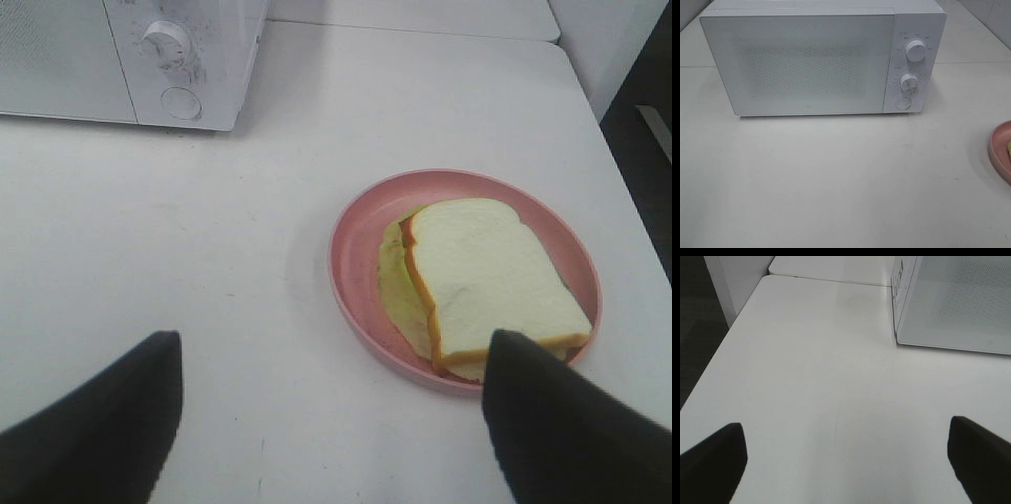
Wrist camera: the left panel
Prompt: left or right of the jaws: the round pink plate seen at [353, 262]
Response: Right

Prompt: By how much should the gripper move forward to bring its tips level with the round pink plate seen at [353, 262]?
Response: Roughly 29.2 cm

